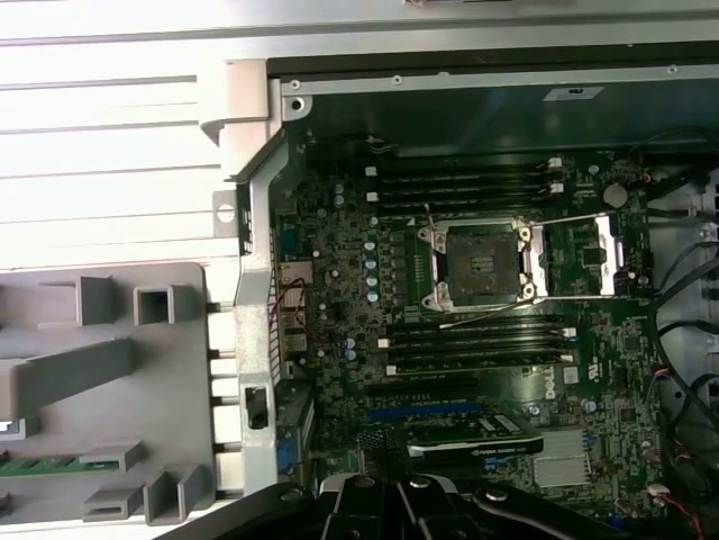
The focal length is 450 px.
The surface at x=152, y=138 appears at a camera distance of 15.1 in.
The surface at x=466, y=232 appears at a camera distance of 14.3 in.
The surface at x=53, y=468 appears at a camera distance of 13.6 in.
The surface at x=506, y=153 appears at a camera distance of 14.5 in.
